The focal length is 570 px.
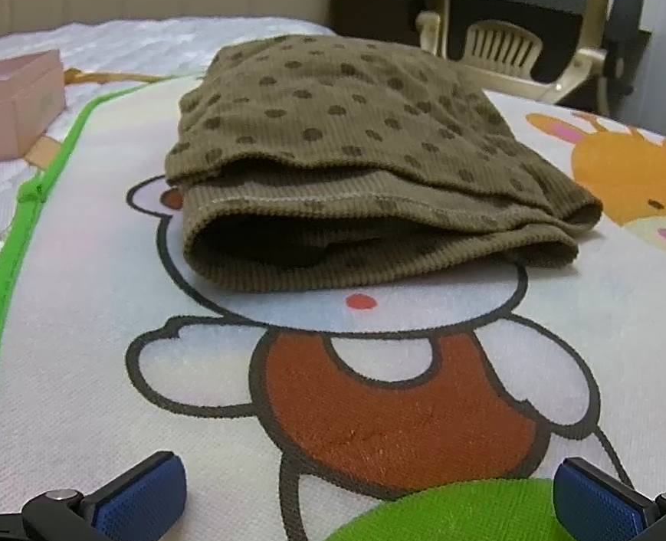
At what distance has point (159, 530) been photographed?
117 millimetres

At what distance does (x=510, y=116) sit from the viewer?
19.80 inches

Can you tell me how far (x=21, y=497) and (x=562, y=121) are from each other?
52.0 cm

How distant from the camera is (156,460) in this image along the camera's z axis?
4.77 inches

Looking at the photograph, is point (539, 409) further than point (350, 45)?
No

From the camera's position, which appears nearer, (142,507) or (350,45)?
(142,507)

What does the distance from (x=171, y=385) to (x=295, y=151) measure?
0.420 ft

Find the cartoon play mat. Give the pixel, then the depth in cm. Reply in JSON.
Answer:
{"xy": [444, 354], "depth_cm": 20.9}

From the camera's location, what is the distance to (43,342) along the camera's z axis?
184 mm

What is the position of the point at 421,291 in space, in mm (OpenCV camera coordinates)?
(38, 9, 246)

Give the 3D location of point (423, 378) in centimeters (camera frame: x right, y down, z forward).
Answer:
(3.1, 3.8, 19.6)

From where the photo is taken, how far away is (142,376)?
18.4 centimetres

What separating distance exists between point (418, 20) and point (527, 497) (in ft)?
4.684

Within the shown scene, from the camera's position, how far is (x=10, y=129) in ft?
1.292

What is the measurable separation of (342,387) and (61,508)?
0.118 m

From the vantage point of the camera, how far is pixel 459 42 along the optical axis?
132.9 cm

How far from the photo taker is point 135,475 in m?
0.111

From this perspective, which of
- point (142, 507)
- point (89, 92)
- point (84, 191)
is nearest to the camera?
point (142, 507)
